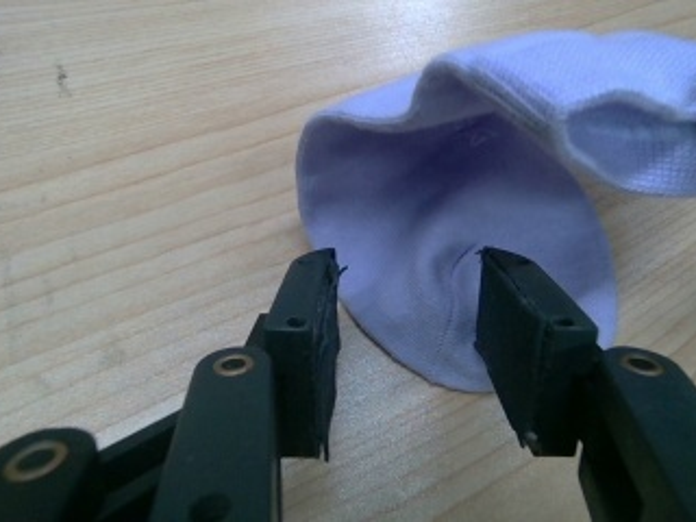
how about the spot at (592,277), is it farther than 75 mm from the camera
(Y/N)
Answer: Y.
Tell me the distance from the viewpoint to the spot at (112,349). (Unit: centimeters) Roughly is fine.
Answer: Approximately 11 cm.
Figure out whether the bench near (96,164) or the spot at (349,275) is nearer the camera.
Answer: The spot at (349,275) is in front.
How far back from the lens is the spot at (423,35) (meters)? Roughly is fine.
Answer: 0.18 m.
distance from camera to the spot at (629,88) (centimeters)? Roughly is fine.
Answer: 7 cm, roughly.
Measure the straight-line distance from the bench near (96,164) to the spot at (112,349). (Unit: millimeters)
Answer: Around 59 mm.
